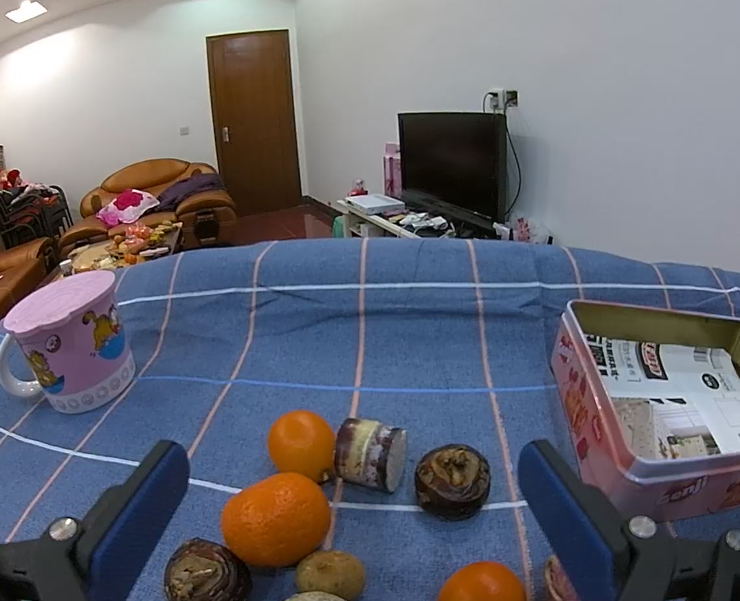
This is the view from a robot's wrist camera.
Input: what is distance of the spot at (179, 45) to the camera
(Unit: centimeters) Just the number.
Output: 313.9
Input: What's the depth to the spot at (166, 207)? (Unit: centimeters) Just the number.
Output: 296.8
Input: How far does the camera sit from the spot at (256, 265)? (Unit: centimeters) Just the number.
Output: 33.1
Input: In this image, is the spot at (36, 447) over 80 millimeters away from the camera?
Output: yes
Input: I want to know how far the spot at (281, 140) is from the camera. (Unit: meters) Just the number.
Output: 4.047
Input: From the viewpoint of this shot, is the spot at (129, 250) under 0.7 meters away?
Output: no
